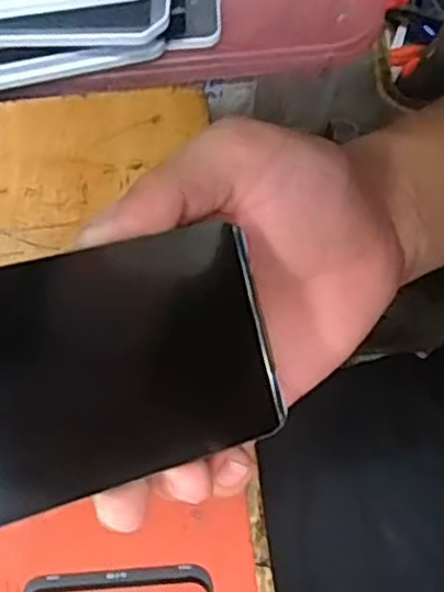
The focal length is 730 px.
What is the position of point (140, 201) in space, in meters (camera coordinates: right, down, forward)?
(-0.025, -0.029, 0.219)

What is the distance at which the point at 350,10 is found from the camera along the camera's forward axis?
0.433 m

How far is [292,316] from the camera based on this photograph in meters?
0.268

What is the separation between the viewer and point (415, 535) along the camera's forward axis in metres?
0.403

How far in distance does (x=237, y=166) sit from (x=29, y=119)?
6.30 inches

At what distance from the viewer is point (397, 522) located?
401 millimetres

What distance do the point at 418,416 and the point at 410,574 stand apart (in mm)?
87

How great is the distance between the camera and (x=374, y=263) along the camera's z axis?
0.269 m

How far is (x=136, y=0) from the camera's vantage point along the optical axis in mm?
361

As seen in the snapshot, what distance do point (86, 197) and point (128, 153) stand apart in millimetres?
31

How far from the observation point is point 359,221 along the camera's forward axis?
10.31 inches

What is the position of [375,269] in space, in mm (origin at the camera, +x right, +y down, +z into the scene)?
(56, -10, 270)

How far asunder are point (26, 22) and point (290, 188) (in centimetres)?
19.6

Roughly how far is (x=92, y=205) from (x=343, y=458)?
195 mm

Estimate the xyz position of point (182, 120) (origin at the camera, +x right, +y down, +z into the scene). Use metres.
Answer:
(-0.020, -0.087, 0.359)

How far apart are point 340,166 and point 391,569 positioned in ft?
0.811

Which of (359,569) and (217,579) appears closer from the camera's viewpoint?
(217,579)

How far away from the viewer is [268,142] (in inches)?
9.49

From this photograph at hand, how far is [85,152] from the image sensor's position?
0.349 metres
